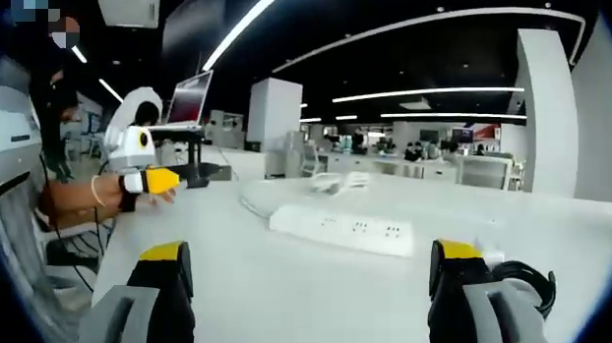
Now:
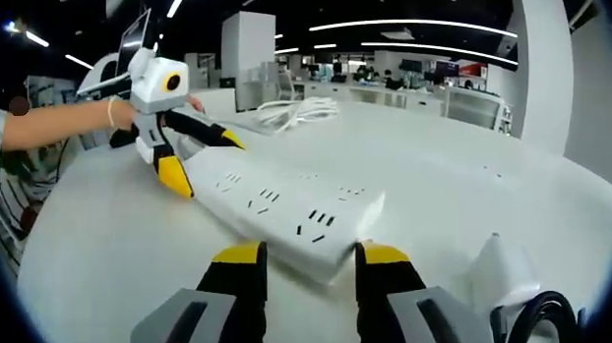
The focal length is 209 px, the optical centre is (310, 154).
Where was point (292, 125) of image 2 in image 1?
[342, 193]
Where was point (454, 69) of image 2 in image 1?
[468, 135]
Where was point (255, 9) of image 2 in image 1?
[284, 77]
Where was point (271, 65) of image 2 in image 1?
[296, 134]
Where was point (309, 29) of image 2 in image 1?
[332, 101]
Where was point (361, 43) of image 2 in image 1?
[381, 115]
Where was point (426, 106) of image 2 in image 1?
[442, 175]
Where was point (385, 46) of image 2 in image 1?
[403, 117]
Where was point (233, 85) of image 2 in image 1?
[258, 149]
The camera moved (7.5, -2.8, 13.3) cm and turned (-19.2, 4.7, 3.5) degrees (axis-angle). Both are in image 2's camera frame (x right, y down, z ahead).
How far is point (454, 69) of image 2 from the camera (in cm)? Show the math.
Same point in image 1: (468, 135)
Lens distortion: too large to triangulate
Estimated depth ≈ 360.3 cm
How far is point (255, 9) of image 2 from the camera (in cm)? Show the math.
Same point in image 1: (284, 77)
Lens distortion: too large to triangulate
Estimated depth ≈ 385.8 cm
